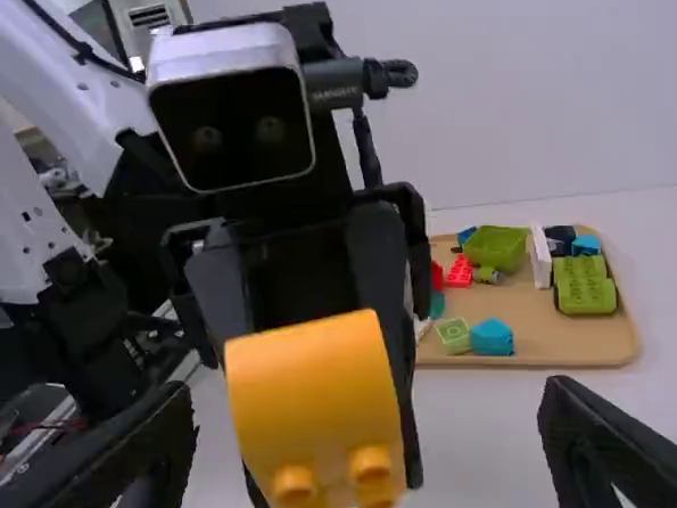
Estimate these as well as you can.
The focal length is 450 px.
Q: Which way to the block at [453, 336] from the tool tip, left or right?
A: Right.
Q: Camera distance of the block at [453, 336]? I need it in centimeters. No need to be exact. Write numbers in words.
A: Forty-six centimetres.
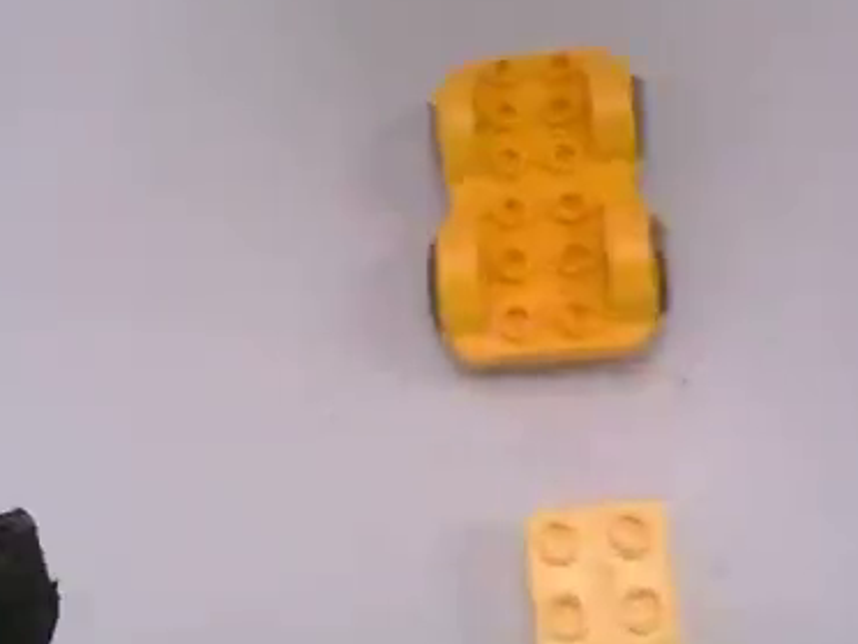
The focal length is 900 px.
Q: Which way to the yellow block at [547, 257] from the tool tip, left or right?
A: Right.
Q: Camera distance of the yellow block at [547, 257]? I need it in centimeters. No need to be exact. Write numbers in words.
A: Twenty-three centimetres.
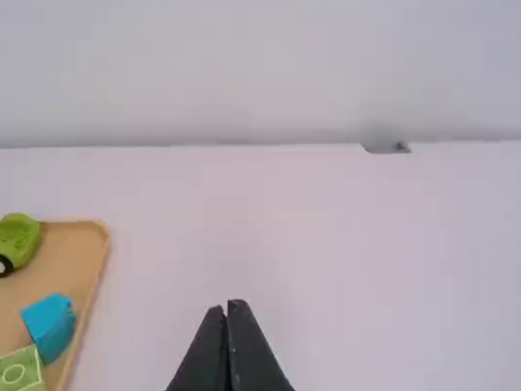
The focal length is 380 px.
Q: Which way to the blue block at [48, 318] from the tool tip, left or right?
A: Left.
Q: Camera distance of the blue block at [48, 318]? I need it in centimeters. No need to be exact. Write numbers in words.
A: Twenty-seven centimetres.
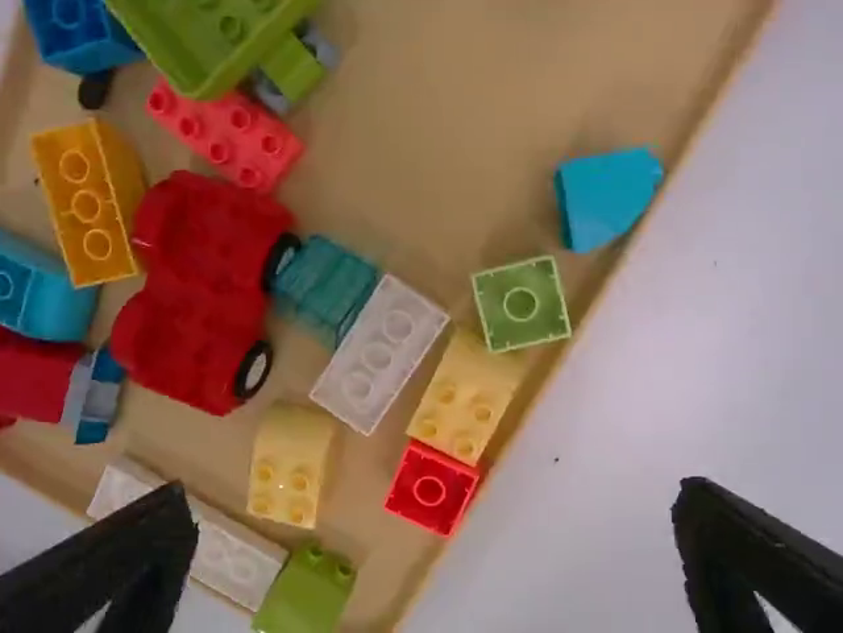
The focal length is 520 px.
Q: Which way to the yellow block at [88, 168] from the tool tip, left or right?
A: Left.
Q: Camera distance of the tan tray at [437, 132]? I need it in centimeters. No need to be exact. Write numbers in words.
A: Twenty-one centimetres.
